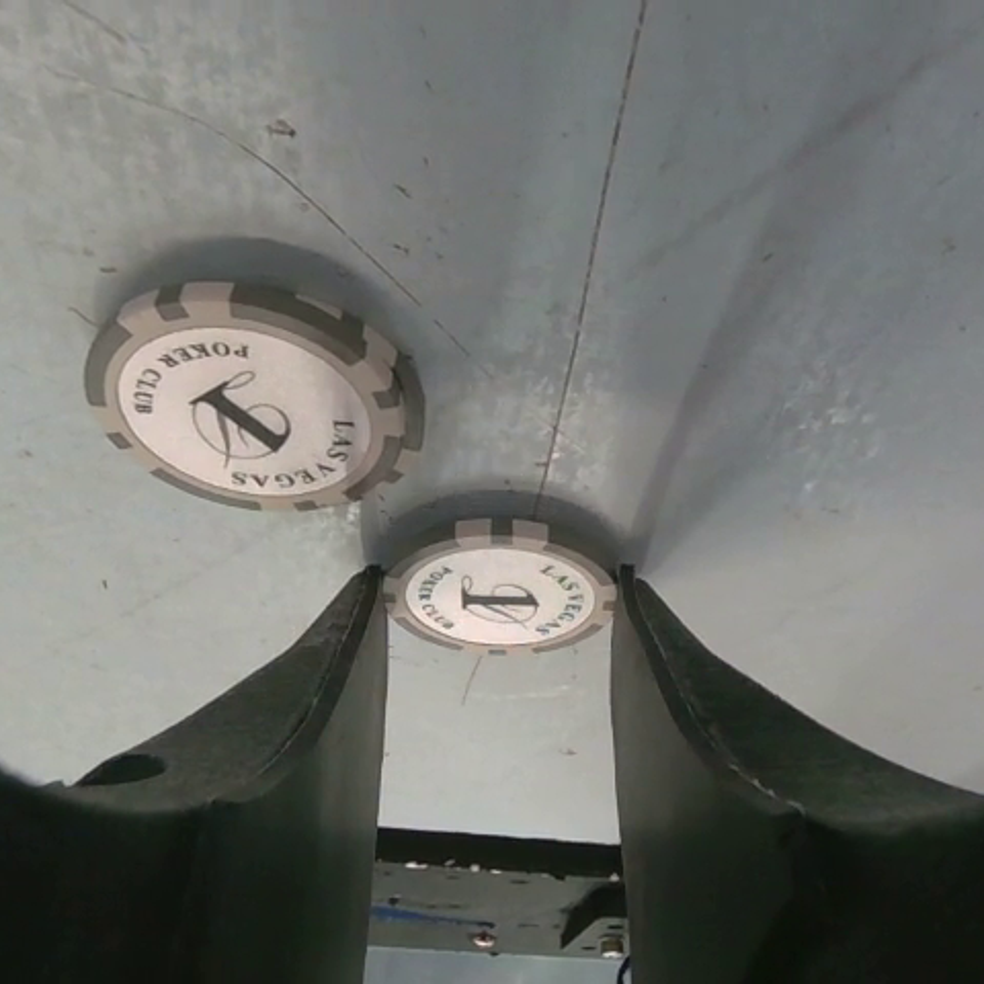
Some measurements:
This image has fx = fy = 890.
Operator: The grey-and-white striped poker chip seen at 253,390 less wide than 1.1 in?
Robot: no
Operator: Please tell me the depth of the grey-and-white striped poker chip seen at 253,390 as seen from the camera. A rough figure will do.
Robot: around 4 in
